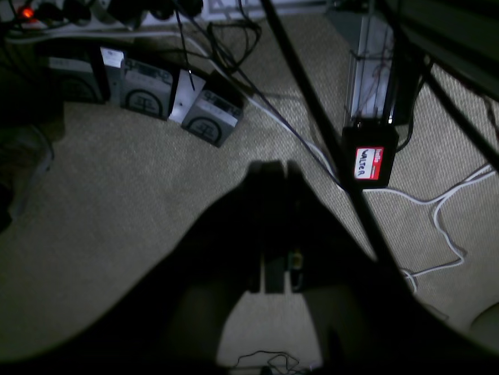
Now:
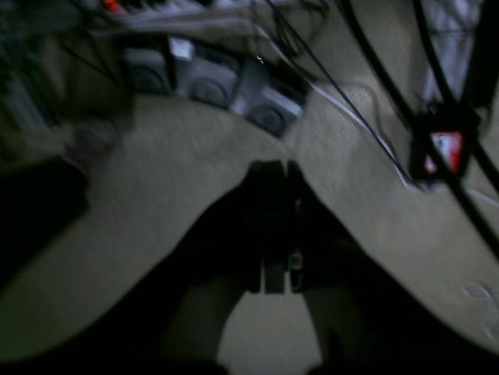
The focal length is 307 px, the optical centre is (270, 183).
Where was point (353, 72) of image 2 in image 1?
[288, 88]
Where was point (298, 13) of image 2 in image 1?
[231, 31]
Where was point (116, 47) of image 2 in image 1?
[39, 55]
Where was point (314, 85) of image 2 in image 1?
[250, 98]
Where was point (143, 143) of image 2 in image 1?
[77, 149]
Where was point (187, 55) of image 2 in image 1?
[119, 65]
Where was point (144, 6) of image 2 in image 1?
[66, 21]
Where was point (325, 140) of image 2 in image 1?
[263, 148]
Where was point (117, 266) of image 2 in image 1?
[59, 269]
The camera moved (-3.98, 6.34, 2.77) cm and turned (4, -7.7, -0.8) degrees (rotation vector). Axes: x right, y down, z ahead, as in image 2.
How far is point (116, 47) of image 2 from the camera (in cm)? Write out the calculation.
Match in image 1: (39, 55)
Lens distortion: small
Corrected for the turn = (39, 55) rotated by (-4, 7.7, 0.8) degrees = (104, 86)
Shift in y = 86 - 47 = 39 px
Pixels from centre = 86 - 183 = -97 px
Depth = (focal length * move down - pixels from centre * move ahead) / shift = (307 * 6.34 - (-97) * 2.77) / 39 = (1946.38 - (-268.69)) / 39 = 2215.07 / 39 = 56.8 cm
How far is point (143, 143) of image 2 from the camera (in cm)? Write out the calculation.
Match in image 1: (77, 149)
Lens distortion: small
Corrected for the turn = (77, 149) rotated by (-4, 7.7, 0.8) degrees = (132, 170)
Shift in y = 170 - 143 = 27 px
Pixels from centre = 170 - 183 = -13 px
Depth = (focal length * move down - pixels from centre * move ahead) / shift = (307 * 6.34 - (-13) * 2.77) / 27 = (1946.38 - (-36.01)) / 27 = 1982.39 / 27 = 73.4 cm
